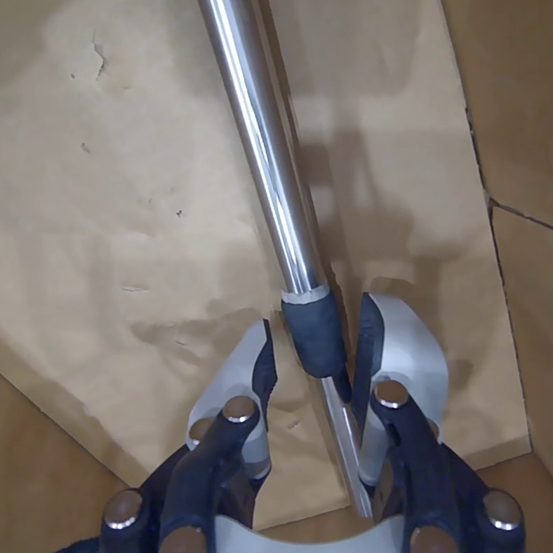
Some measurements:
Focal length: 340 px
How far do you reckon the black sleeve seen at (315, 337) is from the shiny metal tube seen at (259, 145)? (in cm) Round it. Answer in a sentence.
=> The black sleeve seen at (315, 337) and the shiny metal tube seen at (259, 145) are 7 cm apart.
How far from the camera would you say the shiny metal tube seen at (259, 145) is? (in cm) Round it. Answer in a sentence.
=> Relative to the camera, the shiny metal tube seen at (259, 145) sits at a depth of 10 cm.
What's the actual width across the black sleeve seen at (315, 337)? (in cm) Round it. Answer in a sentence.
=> The physical width of the black sleeve seen at (315, 337) comes out to 2 cm.
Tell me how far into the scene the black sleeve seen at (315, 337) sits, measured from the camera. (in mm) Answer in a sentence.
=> Measured from the camera, the black sleeve seen at (315, 337) is 125 mm away.
